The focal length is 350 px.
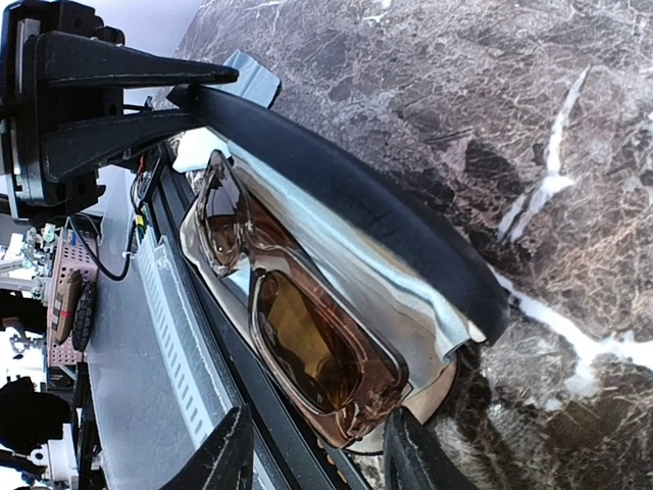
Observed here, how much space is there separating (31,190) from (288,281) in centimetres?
11.2

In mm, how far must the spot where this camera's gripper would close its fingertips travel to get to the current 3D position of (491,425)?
59

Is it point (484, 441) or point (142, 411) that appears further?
point (142, 411)

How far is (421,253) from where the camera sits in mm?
75

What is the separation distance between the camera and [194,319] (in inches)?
9.72

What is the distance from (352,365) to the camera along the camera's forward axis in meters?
0.094

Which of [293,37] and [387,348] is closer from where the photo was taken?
[387,348]

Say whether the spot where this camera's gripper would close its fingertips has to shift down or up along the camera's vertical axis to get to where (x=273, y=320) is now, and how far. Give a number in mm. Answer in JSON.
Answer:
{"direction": "up", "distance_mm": 28}

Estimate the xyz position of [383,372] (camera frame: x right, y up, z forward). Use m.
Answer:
(0.018, -0.034, 0.090)

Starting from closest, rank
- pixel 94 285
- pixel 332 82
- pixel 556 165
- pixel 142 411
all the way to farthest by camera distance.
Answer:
1. pixel 556 165
2. pixel 332 82
3. pixel 142 411
4. pixel 94 285

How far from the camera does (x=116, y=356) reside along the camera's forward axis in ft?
1.328

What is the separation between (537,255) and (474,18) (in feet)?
0.360

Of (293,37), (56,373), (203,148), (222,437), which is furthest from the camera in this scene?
(56,373)

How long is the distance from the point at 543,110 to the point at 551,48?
1.14 inches

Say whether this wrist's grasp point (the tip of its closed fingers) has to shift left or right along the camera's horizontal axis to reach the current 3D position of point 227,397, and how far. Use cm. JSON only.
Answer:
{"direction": "left", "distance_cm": 5.6}

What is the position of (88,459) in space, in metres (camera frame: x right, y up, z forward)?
(-0.497, -0.465, 0.550)

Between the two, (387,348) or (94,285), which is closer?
(387,348)

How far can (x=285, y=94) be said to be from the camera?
0.722ft

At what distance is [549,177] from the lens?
9.8cm

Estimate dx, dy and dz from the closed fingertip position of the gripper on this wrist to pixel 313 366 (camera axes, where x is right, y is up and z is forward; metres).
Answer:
(-0.001, 0.015, 0.008)

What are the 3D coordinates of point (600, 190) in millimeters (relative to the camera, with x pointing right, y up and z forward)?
(90, 18, 84)

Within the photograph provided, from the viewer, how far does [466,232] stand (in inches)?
4.64

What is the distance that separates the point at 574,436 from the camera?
7.6 cm

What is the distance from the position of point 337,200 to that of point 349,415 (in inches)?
2.41

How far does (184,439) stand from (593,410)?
0.877ft

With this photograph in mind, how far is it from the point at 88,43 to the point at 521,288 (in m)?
0.174

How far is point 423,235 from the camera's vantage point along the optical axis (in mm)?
75
